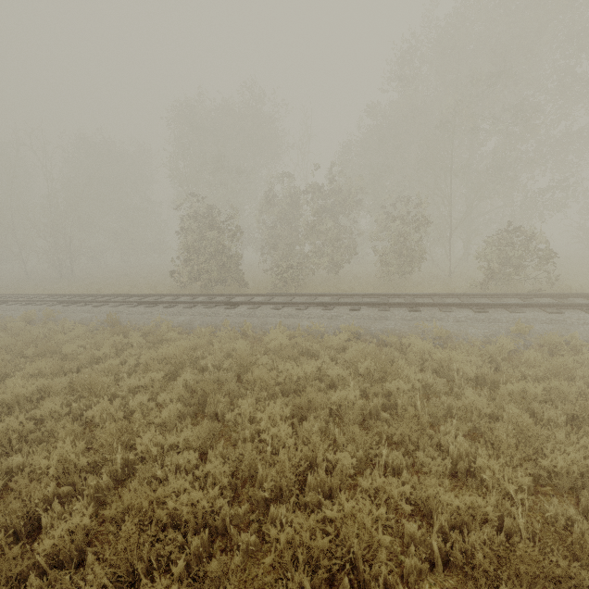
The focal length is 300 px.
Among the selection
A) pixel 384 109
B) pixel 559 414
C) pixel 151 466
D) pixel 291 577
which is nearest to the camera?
pixel 291 577

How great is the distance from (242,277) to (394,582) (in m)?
15.6

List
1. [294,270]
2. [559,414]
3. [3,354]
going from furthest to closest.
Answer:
[294,270]
[3,354]
[559,414]

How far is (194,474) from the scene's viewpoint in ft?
14.1

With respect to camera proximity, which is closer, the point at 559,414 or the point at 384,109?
the point at 559,414

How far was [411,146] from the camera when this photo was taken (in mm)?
24161

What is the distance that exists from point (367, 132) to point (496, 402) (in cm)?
2306

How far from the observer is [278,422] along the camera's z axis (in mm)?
5037

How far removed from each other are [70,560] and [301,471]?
272cm

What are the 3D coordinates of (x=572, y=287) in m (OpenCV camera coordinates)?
(11.31, -0.29, 12.04)

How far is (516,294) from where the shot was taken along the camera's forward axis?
10.8m

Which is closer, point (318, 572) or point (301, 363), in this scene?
point (318, 572)

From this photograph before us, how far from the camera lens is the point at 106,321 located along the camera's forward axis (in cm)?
1119

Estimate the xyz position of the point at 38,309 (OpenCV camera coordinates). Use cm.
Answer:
(-1242, 73, 1438)

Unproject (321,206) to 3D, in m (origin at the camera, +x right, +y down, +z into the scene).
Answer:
(1.75, -5.68, 18.98)

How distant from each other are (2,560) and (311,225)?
53.7 feet

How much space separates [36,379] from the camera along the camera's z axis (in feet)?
24.9

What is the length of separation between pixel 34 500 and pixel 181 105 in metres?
30.1

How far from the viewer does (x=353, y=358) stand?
7149 mm

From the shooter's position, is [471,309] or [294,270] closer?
[471,309]

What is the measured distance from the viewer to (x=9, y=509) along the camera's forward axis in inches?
141

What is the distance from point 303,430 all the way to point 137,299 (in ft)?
42.4

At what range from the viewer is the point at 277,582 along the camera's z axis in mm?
3051
